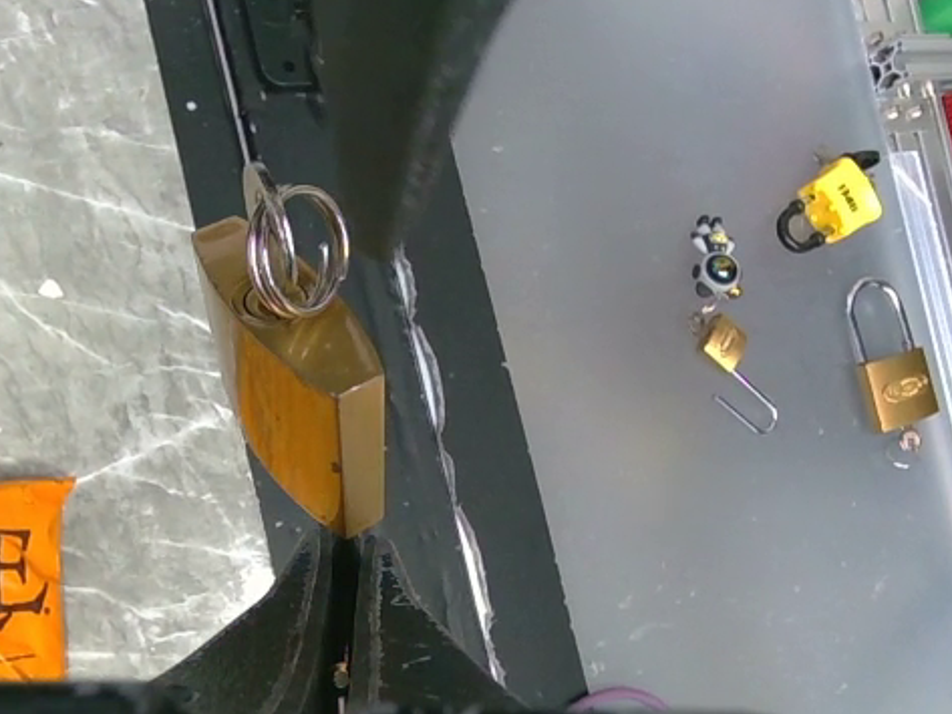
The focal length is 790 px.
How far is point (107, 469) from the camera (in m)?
0.363
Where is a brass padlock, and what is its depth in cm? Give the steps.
Location: (898, 387)
Edges: (869, 277), (908, 425)
Size in the image = √((908 − 869)² + (425 − 277)²) = 153 px
True size ≈ 11.2 cm
Depth = focal length × true size / size in the image = 790 × 11.2 / 153 = 57.8 cm
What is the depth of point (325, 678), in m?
0.081
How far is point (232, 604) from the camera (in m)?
0.380
